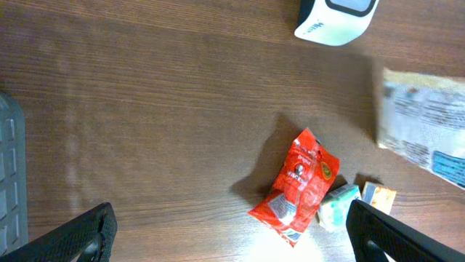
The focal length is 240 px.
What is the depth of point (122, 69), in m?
0.310
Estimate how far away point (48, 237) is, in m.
0.068
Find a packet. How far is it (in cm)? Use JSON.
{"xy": [286, 210], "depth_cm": 33.9}
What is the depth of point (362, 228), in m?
0.083
